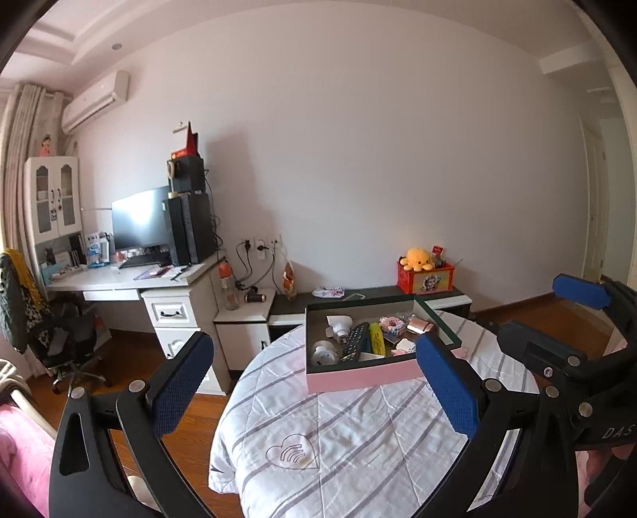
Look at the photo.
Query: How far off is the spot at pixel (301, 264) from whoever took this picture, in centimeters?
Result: roughly 150 cm
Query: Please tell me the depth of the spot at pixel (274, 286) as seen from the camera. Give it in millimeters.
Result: roughly 1518 mm
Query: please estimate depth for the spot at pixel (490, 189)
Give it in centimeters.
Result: roughly 138 cm
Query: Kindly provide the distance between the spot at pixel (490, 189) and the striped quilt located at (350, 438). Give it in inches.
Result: roughly 72 in
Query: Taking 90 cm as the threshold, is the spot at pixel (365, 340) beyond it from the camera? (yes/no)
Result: no
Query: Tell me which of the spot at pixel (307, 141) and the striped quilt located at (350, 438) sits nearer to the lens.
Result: the striped quilt located at (350, 438)
